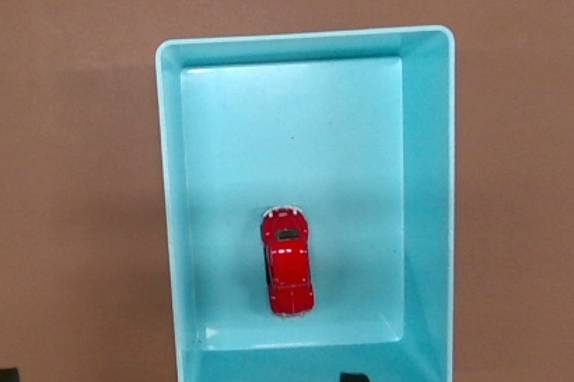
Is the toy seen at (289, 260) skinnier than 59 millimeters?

Yes

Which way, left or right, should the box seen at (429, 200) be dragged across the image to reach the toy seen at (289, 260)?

Left

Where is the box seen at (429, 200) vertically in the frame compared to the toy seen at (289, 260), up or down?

Up

